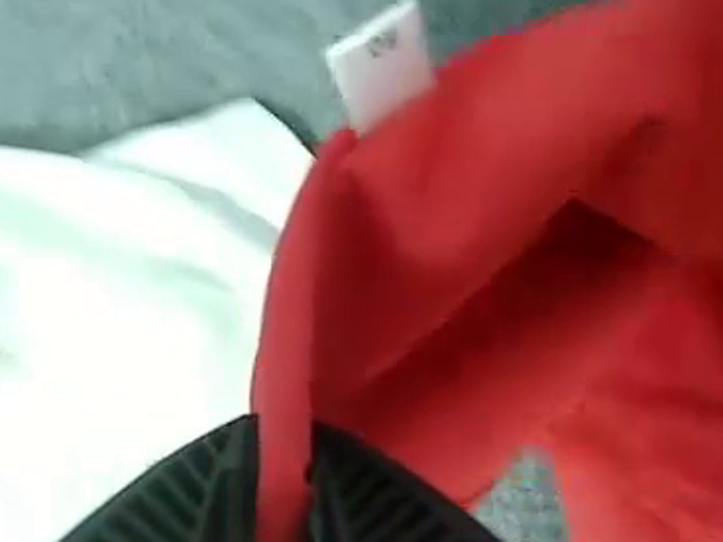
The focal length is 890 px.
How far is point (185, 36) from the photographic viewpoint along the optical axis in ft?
0.753

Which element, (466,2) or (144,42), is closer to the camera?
(466,2)

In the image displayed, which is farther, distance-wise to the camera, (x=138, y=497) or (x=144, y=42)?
(x=144, y=42)

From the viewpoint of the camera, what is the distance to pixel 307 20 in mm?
220

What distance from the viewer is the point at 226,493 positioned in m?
0.115

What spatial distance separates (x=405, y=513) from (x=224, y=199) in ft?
0.426

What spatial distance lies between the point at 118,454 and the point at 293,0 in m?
0.125

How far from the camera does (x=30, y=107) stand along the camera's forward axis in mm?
244

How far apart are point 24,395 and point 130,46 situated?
0.317 feet

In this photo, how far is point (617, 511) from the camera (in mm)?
191

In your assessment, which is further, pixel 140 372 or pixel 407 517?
pixel 140 372

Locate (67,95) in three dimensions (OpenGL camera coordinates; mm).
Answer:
(-80, 48, -240)

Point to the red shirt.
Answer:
[649, 268]

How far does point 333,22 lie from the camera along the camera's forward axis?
219 millimetres

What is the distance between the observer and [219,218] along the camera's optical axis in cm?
22.1

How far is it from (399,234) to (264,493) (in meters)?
0.050

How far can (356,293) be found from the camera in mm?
147

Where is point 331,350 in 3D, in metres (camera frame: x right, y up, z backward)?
(-0.005, -0.013, -0.148)
